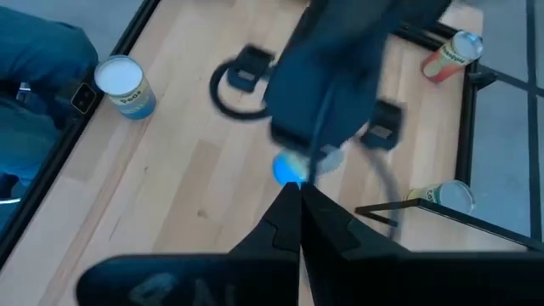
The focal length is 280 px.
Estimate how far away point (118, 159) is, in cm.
47.8
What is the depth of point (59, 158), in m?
0.46
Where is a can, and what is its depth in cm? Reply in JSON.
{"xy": [120, 77], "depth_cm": 42.3}
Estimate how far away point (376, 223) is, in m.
0.53
